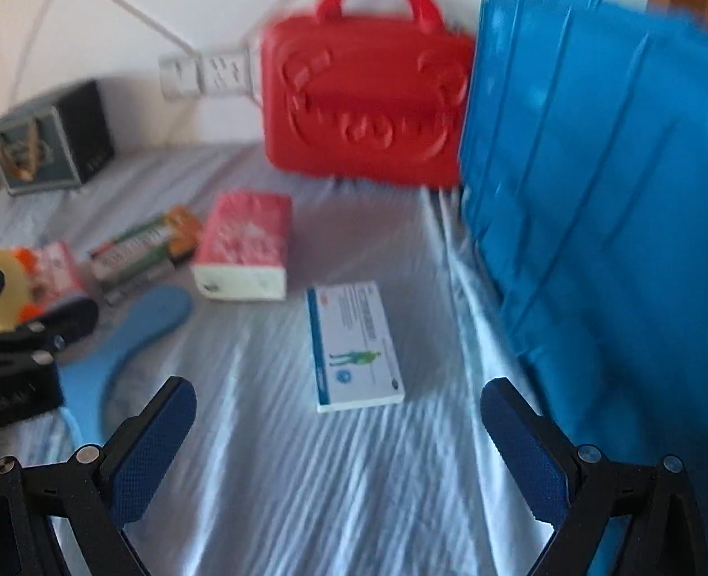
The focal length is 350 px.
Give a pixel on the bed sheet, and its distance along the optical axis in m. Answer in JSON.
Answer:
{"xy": [290, 457], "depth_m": 0.233}

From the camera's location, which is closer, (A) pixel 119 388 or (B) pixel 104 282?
(A) pixel 119 388

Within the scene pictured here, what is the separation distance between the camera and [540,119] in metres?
0.163

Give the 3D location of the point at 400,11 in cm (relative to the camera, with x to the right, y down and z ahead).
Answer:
(6.8, -37.2, 35.6)

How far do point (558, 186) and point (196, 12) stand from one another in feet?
1.835

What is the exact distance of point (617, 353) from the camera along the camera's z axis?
0.380 ft

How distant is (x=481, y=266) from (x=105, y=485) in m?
0.355

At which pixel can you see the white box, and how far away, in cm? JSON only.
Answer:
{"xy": [354, 344], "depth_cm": 28.4}

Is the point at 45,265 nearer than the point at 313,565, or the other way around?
the point at 313,565

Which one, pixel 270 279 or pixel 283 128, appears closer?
pixel 270 279

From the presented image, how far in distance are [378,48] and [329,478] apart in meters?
0.414

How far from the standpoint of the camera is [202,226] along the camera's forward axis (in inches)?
14.41

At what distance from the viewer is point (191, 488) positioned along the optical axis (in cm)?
20.6

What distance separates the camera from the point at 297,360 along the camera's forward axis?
288 millimetres

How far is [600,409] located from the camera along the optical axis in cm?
12.3

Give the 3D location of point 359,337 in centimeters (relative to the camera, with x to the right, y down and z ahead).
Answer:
(0.5, 4.1, 28.9)

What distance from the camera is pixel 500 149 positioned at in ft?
0.731

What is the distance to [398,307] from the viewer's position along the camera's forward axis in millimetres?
330

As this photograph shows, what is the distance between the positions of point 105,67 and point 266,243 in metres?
0.517
